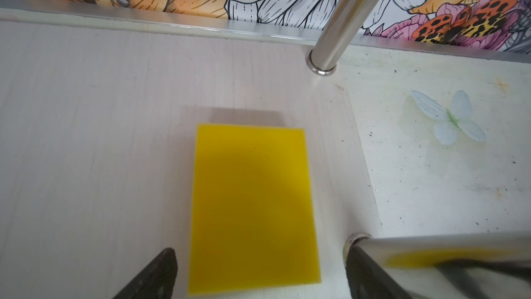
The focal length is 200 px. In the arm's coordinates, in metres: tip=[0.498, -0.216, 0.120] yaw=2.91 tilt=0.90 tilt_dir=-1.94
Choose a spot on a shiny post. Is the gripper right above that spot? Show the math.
Shiny post: pixel (435, 249)
Going straight down, the gripper lands at: (256, 259)
Offset right in the picture: about 0.073 m
Offset up in the picture: about 0.004 m
Picture right, in the arm's axes = (cos(yaw), sin(yaw)) = (cos(2.91), sin(2.91)) = (-0.973, 0.230)
Picture up, in the arm's axes = (-sin(yaw), cos(yaw)) = (-0.230, -0.973)
Move = offset right * picture right + offset up * picture up = 0.073 * (-0.973, 0.230) + 0.004 * (-0.230, -0.973) = (-0.072, 0.013) m
Target = tip + move = (0.498, -0.216) + (-0.072, 0.013) = (0.426, -0.203) m
Distance to move = sqrt((-0.072)^2 + 0.013^2) = 0.073 m
Lined up (within 0.02 m)? 0.073 >= 0.02, so no
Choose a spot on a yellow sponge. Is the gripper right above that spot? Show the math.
Yellow sponge: pixel (250, 208)
Going straight down, the gripper lands at: (256, 259)
Offset right in the picture: about -0.004 m
Offset up in the picture: about 0.024 m
Picture right, in the arm's axes = (cos(yaw), sin(yaw)) = (cos(2.91), sin(2.91)) = (-0.973, 0.230)
Picture up, in the arm's axes = (-sin(yaw), cos(yaw)) = (-0.230, -0.973)
Move = offset right * picture right + offset up * picture up = -0.004 * (-0.973, 0.230) + 0.024 * (-0.230, -0.973) = (-0.002, -0.024) m
Target = tip + move = (0.498, -0.216) + (-0.002, -0.024) = (0.496, -0.240) m
Distance to move = sqrt((-0.002)^2 + (-0.024)^2) = 0.024 m
Lined up (within 0.02 m)? 0.024 >= 0.02, so no
